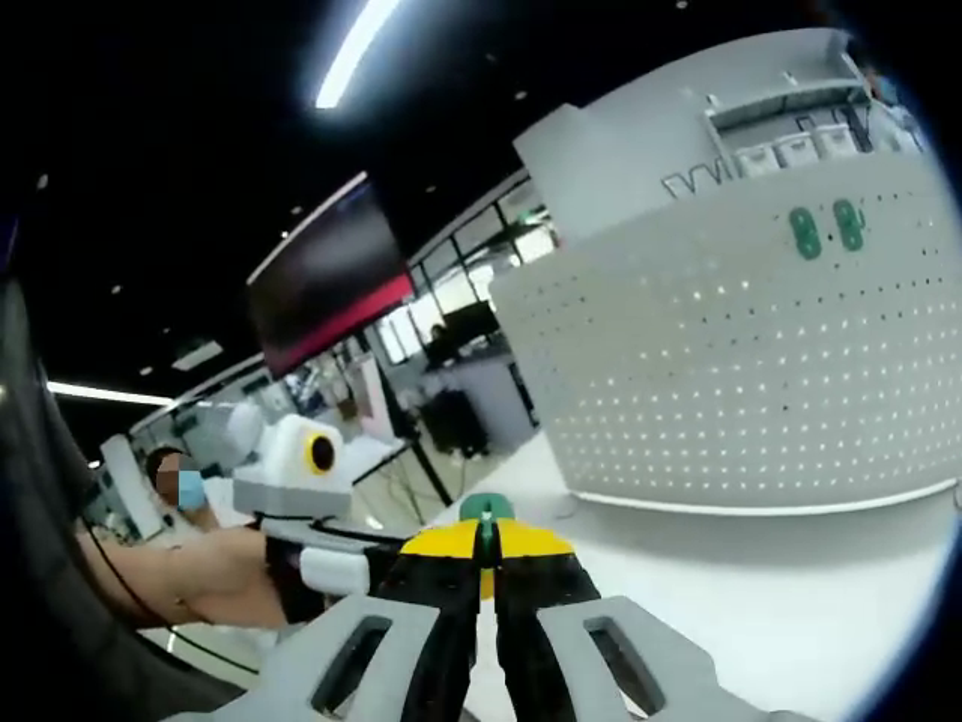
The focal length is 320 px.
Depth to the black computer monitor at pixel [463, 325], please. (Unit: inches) 122.0 inches
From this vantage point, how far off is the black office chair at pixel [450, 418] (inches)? 107.5 inches
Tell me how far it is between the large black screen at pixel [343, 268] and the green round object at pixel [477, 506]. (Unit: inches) 28.2 inches
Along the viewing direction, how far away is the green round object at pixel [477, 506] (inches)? 5.0 inches
